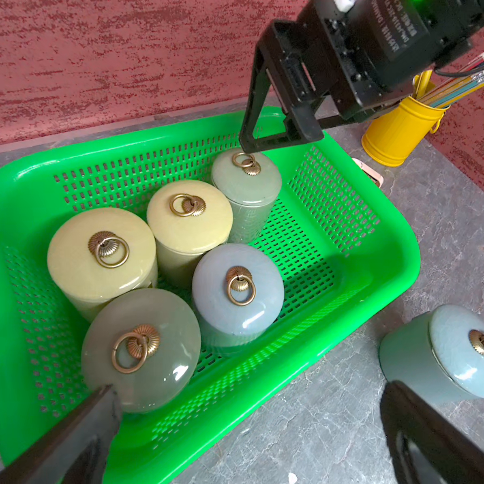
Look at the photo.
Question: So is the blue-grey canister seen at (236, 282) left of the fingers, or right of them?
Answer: left

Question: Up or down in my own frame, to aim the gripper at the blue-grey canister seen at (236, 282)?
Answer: down

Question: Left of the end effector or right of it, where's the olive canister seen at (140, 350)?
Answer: left

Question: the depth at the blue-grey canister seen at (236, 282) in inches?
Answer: 9.0

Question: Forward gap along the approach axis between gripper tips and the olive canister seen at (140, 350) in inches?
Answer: 2.8

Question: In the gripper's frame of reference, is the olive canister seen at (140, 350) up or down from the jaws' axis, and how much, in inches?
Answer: 2.3 down

